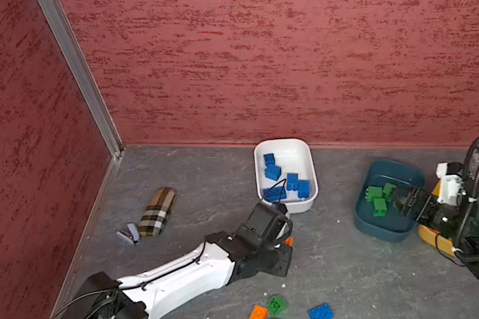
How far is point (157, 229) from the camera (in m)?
1.016
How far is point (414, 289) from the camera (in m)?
0.940
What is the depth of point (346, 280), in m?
0.956
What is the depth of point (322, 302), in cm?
91.7
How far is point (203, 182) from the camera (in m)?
1.157
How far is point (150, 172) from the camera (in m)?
1.181
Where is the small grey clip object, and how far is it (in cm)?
(130, 236), 100.9 cm
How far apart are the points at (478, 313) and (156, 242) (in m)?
0.813
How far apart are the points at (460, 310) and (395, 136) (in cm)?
56.2
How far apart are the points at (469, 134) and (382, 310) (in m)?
0.662
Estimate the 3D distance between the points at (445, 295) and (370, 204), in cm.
30.5
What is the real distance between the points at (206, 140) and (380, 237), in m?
0.633
